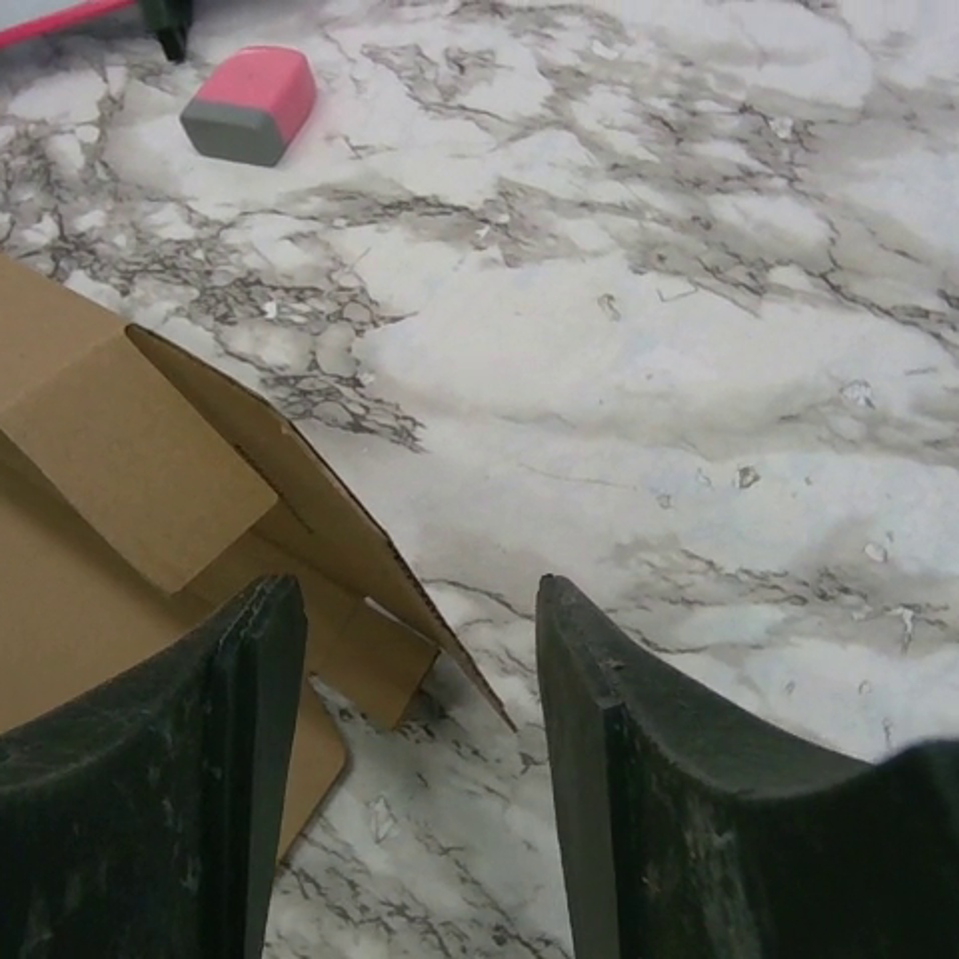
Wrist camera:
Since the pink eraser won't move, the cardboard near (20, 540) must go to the right in the image to meet it.
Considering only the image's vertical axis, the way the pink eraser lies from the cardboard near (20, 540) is up.
